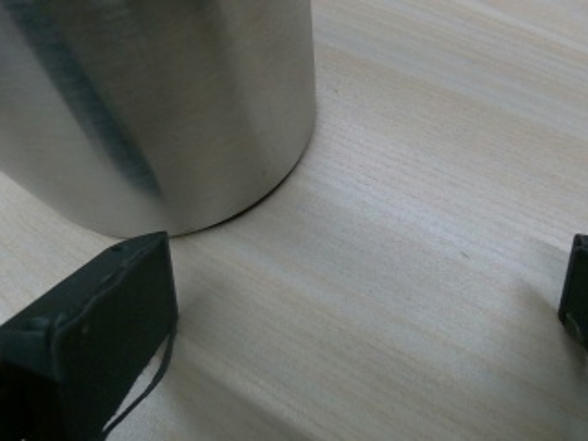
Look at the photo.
Give me the depth of the steel wall at 144,101.
2.7 inches.
the camera and point 480,339 more than 2.4 inches apart? Reply YES or NO.
YES.
does the camera sit more than 1.6 inches from point 164,157
Reply YES or NO.
YES.
